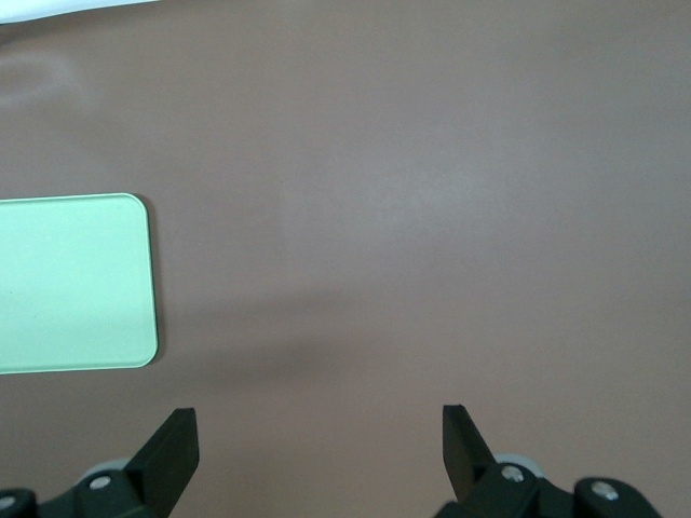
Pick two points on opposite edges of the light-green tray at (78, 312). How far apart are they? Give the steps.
Real size ≈ 26.7 cm
Edges: (70, 197), (79, 369)
Apparent size = √((79 - 70)² + (369 - 197)²) = 172 px
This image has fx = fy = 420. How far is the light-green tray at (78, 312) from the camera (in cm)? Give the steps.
Distance = focal length · real size / apparent size = 420 · 26.7 / 172 = 65.2 cm
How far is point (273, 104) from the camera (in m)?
0.618
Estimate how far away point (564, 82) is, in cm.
60.5
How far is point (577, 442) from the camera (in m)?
0.638
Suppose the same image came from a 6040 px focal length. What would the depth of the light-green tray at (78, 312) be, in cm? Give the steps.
Distance = focal length · real size / apparent size = 6040 · 26.7 / 172 = 937.6 cm
